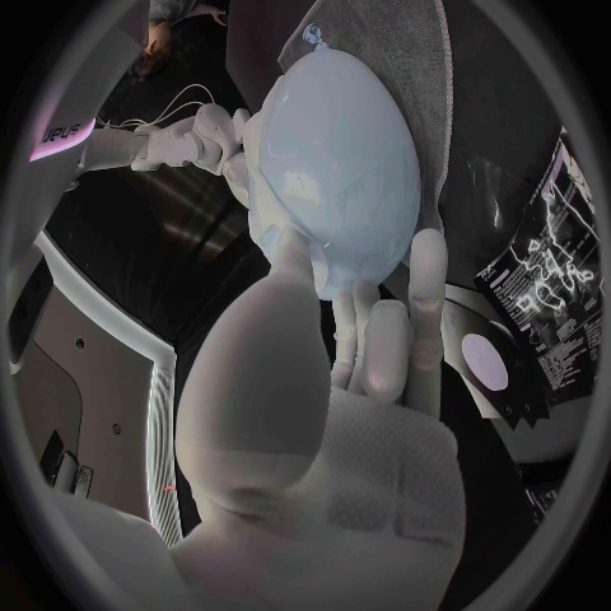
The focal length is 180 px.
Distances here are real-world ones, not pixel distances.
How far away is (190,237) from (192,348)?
70.8 centimetres

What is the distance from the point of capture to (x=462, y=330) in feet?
0.63

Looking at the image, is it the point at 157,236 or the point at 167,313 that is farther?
the point at 167,313

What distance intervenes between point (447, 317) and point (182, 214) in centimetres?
121.8

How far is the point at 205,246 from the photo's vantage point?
101.6 cm

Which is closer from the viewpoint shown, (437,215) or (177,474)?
(437,215)

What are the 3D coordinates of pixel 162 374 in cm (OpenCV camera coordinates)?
(-119.9, 44.7, 109.9)

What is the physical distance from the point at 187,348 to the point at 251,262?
0.80 meters

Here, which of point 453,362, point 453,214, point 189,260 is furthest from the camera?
point 189,260

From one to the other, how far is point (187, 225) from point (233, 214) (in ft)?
0.98

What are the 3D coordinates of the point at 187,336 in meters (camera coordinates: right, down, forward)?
(-1.022, 0.200, 1.272)

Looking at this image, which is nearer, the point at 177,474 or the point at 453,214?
the point at 453,214

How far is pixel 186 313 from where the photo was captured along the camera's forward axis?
1.22 meters

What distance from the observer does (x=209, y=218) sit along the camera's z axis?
36.42 inches

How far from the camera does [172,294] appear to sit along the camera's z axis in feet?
3.50

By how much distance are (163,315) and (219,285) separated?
524 millimetres

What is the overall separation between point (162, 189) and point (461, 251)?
120.2cm

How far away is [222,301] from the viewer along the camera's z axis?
3.990ft

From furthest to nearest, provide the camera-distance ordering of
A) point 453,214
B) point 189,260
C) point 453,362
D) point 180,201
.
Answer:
point 189,260, point 180,201, point 453,362, point 453,214

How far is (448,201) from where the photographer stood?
13.3 centimetres

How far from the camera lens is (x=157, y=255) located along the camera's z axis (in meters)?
0.85

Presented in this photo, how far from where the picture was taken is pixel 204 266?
1092 mm

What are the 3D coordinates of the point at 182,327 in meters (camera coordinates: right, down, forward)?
(-1.079, 0.141, 1.274)
